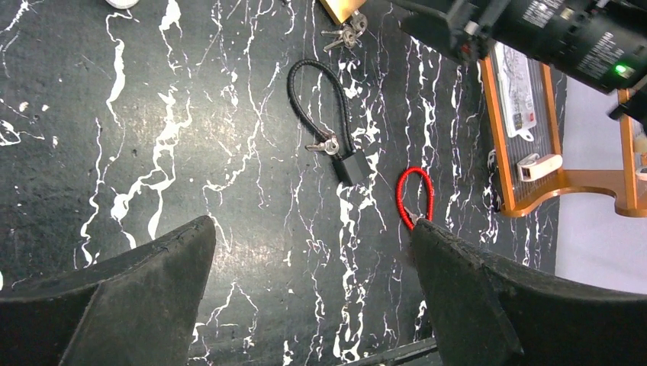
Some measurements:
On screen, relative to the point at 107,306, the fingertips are higher.
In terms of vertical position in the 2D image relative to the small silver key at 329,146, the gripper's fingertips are further down.
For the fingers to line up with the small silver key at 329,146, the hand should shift 1.5 cm to the right.
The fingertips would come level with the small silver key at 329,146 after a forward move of 17.4 cm.
